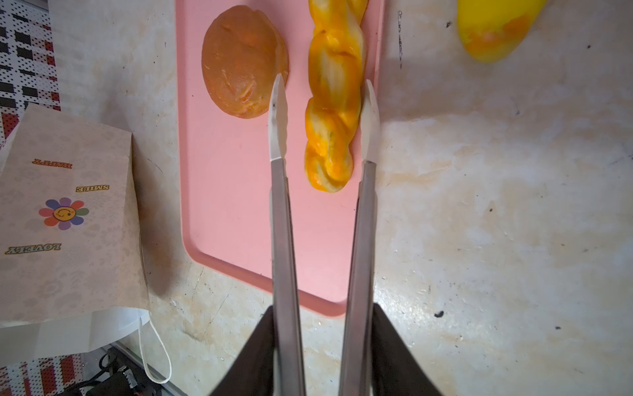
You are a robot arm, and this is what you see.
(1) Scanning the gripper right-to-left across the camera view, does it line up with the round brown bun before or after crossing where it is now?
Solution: after
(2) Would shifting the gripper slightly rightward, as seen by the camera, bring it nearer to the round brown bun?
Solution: no
